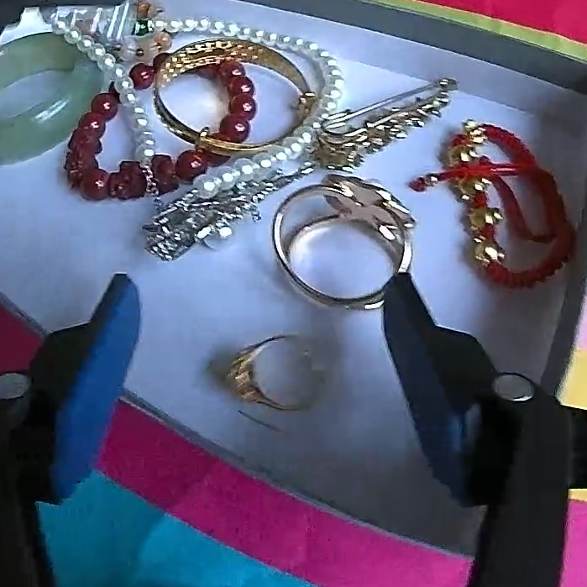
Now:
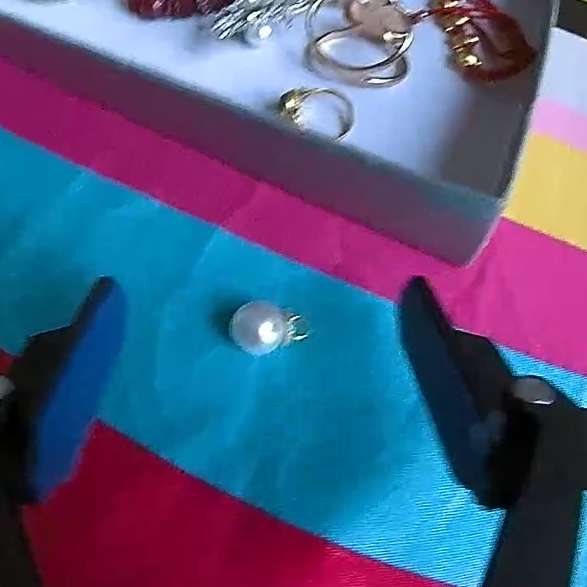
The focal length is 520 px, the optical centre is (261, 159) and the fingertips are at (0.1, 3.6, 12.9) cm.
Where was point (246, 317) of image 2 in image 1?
out of view
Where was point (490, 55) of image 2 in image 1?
[519, 241]
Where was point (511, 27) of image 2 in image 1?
[546, 186]
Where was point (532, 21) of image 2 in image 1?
[571, 168]
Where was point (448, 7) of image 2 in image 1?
[466, 160]
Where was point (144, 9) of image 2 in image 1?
[87, 188]
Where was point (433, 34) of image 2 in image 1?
[446, 205]
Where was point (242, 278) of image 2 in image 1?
[191, 573]
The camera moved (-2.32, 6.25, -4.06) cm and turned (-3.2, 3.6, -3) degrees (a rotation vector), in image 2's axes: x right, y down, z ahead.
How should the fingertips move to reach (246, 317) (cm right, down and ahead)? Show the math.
Same point in image 1: out of view, so can't triangulate
Estimated depth: about 12.3 cm
Right of the camera: about -0.4 cm
Down from the camera: about 3.9 cm
From the fingertips = (right, down, depth) - fingertips = (-0.4, 3.9, 12.3) - (0.1, 3.6, 12.9) = (-0.5, 0.3, -0.6) cm
If I closed now, would that point be between the fingertips? yes
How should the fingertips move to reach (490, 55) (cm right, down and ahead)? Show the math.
Same point in image 1: (519, 241)
Lens distortion: too large to triangulate
Estimated depth: about 19.3 cm
Right of the camera: about 9.3 cm
Down from the camera: about -4.2 cm
From the fingertips = (right, down, depth) - fingertips = (9.3, -4.2, 19.3) - (0.1, 3.6, 12.9) = (9.2, -7.8, 6.4) cm
If I closed now, would that point be between the fingertips? no
